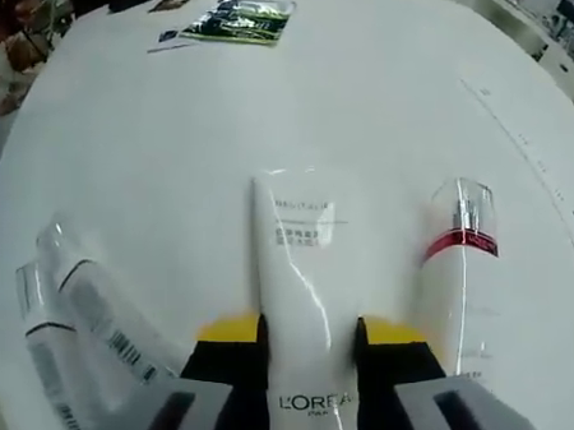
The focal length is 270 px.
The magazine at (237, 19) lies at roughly 27.0 cm from the camera.
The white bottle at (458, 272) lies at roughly 11.6 cm from the camera.
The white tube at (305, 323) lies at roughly 11.2 cm from the camera.
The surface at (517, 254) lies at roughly 15.9 cm from the camera.
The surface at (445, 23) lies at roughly 37.9 cm from the camera.
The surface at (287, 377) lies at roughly 10.4 cm from the camera.
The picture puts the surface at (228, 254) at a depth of 14.8 cm.
